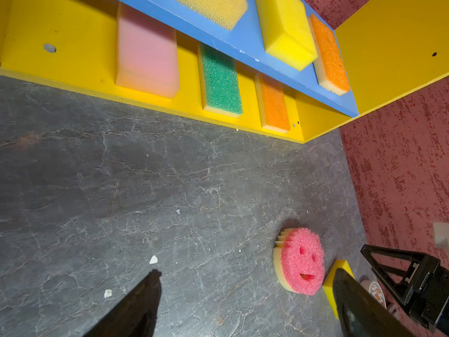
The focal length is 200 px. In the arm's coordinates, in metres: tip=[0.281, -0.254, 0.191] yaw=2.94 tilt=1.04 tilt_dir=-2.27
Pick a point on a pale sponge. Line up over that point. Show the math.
Pale sponge: pixel (146, 46)
Spot straight below the gripper: (143, 268)
Error right in the image ≈ -0.053 m
Error up in the image ≈ 0.242 m
Image right, in the arm's axes = (cos(yaw), sin(yaw)) = (cos(2.94), sin(2.94)) = (-0.980, 0.200)
Image up, in the arm's axes = (-sin(yaw), cos(yaw)) = (-0.200, -0.980)
Move = error right × image right + error up × image up = -0.053 × (-0.980, 0.200) + 0.242 × (-0.200, -0.980) = (0.004, -0.248) m
Goal = tip + move = (0.281, -0.254) + (0.004, -0.248) = (0.285, -0.502) m
Distance to move = √(0.004² + (-0.248)²) = 0.248 m
Lined up before the move (within 0.02 m)? 0.248 ≥ 0.02, so no
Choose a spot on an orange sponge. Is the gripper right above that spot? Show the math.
Orange sponge: pixel (330, 72)
Spot straight below the gripper: (143, 268)
Error right in the image ≈ 0.176 m
Error up in the image ≈ 0.252 m
Image right, in the arm's axes = (cos(yaw), sin(yaw)) = (cos(2.94), sin(2.94)) = (-0.980, 0.200)
Image up, in the arm's axes = (-sin(yaw), cos(yaw)) = (-0.200, -0.980)
Move = error right × image right + error up × image up = 0.176 × (-0.980, 0.200) + 0.252 × (-0.200, -0.980) = (-0.223, -0.212) m
Goal = tip + move = (0.281, -0.254) + (-0.223, -0.212) = (0.058, -0.466) m
Distance to move = √((-0.223)² + (-0.212)²) = 0.308 m
Lined up (within 0.02 m)? 0.308 ≥ 0.02, so no
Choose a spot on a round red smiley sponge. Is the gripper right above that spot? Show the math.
Round red smiley sponge: pixel (298, 251)
Spot straight below the gripper: (143, 268)
Error right in the image ≈ 0.233 m
Error up in the image ≈ 0.017 m
Image right, in the arm's axes = (cos(yaw), sin(yaw)) = (cos(2.94), sin(2.94)) = (-0.980, 0.200)
Image up, in the arm's axes = (-sin(yaw), cos(yaw)) = (-0.200, -0.980)
Move = error right × image right + error up × image up = 0.233 × (-0.980, 0.200) + 0.017 × (-0.200, -0.980) = (-0.232, 0.030) m
Goal = tip + move = (0.281, -0.254) + (-0.232, 0.030) = (0.049, -0.224) m
Distance to move = √((-0.232)² + 0.030²) = 0.234 m
Lined up (within 0.02 m)? 0.234 ≥ 0.02, so no
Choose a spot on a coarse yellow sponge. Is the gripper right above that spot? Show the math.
Coarse yellow sponge: pixel (222, 7)
Spot straight below the gripper: (143, 268)
Error right in the image ≈ -0.011 m, ignoring height (the point only appears right of the landing spot because of the viewpoint)
Error up in the image ≈ 0.205 m
Image right, in the arm's axes = (cos(yaw), sin(yaw)) = (cos(2.94), sin(2.94)) = (-0.980, 0.200)
Image up, in the arm's axes = (-sin(yaw), cos(yaw)) = (-0.200, -0.980)
Move = error right × image right + error up × image up = -0.011 × (-0.980, 0.200) + 0.205 × (-0.200, -0.980) = (-0.030, -0.203) m
Goal = tip + move = (0.281, -0.254) + (-0.030, -0.203) = (0.251, -0.457) m
Distance to move = √((-0.030)² + (-0.203)²) = 0.205 m
Lined up (within 0.02 m)? 0.205 ≥ 0.02, so no
